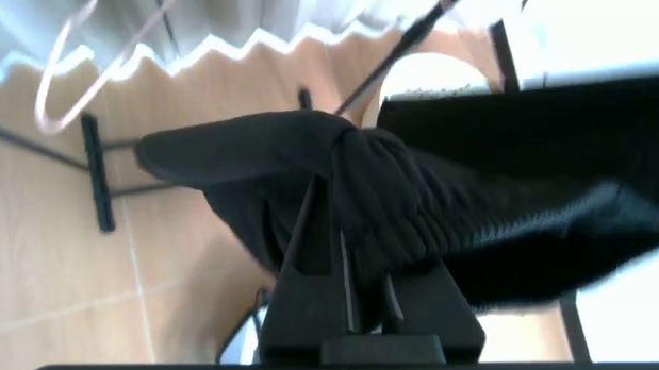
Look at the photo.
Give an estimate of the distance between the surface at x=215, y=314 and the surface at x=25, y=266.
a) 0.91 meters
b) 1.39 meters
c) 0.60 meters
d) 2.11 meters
c
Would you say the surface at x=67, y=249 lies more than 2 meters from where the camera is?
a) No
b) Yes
a
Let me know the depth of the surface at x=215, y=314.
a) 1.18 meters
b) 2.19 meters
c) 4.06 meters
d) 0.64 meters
a
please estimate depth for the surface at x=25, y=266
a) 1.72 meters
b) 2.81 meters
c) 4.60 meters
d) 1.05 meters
d
